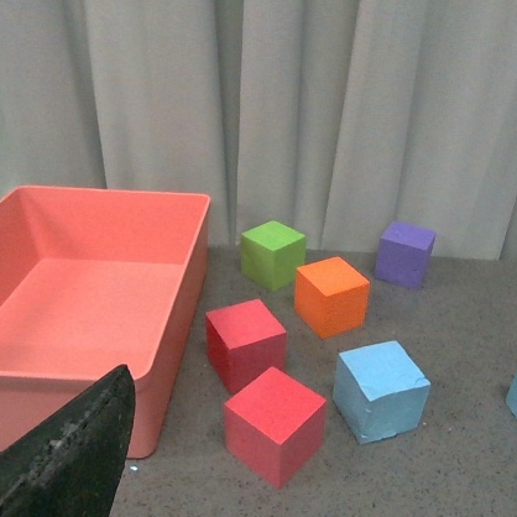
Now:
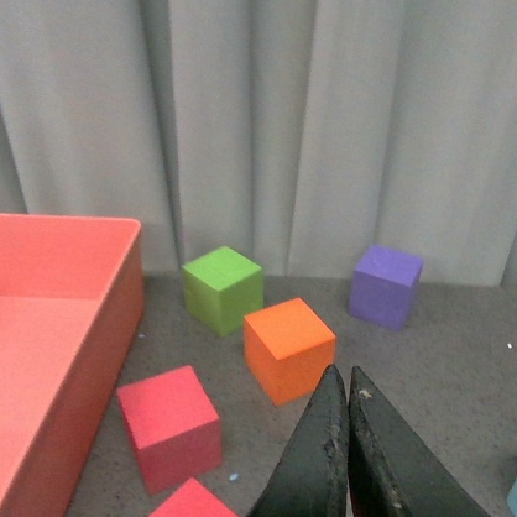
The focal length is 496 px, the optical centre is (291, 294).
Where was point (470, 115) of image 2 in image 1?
[473, 114]
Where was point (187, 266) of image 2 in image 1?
[245, 233]
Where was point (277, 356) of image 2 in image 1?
[326, 294]
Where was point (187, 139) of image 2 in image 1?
[247, 131]
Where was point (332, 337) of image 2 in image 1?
[366, 282]
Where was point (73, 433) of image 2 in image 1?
[176, 341]
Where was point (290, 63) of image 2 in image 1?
[330, 72]
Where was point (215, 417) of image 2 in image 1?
[284, 330]
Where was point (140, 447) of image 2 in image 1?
[230, 348]
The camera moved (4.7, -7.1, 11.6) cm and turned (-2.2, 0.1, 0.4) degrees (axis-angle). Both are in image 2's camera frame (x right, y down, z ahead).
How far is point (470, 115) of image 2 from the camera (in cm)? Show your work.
Match in image 1: (473, 114)
Lens distortion: small
Corrected for the turn = (473, 114) rotated by (2.2, -0.1, -0.4) degrees = (473, 91)
Disparity in y = 91 - 115 = -24 px
Pixels from centre = 91 - 294 = -203 px
Depth = (focal length * move down - pixels from centre * move ahead) / disparity = (496 * (-7.1) - (-203) * 11.6) / (-24) = (-3521.6 - (-2354.8)) / (-24) = -1166.8 / (-24) = 48.6 cm
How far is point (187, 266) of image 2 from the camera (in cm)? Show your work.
Match in image 1: (245, 233)
Lens distortion: small
Corrected for the turn = (245, 233) rotated by (2.2, -0.1, -0.4) degrees = (243, 214)
Disparity in x = 243 - 187 = 56 px
Pixels from centre = 243 - 291 = -48 px
Depth = (focal length * move right - pixels from centre * move ahead) / disparity = (496 * 4.7 - (-48) * 11.6) / 56 = (2331.2 - (-556.8)) / 56 = 2888 / 56 = 51.6 cm
